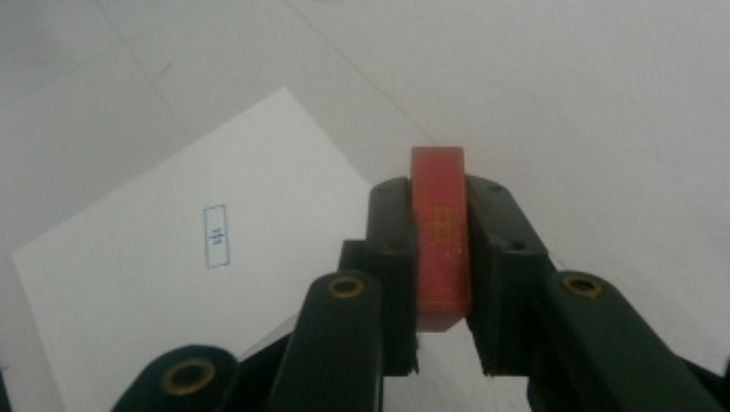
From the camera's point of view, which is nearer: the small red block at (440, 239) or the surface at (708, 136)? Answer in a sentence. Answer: Between the small red block at (440, 239) and the surface at (708, 136), the one closer to the camera is the small red block at (440, 239).
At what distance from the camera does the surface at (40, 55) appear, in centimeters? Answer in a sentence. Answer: Looking through the camera, the surface at (40, 55) is about 28.0 cm away.
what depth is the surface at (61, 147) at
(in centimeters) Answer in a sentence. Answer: Looking through the camera, the surface at (61, 147) is about 24.3 cm away.
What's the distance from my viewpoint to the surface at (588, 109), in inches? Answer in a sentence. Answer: The distance between the lens and the surface at (588, 109) is 8.2 in.
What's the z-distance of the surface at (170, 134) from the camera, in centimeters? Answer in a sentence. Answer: The distance between the lens and the surface at (170, 134) is 23.7 cm.
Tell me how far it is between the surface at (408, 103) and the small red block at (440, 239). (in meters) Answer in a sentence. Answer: From the surface at (408, 103) to the small red block at (440, 239) it is 0.147 m.
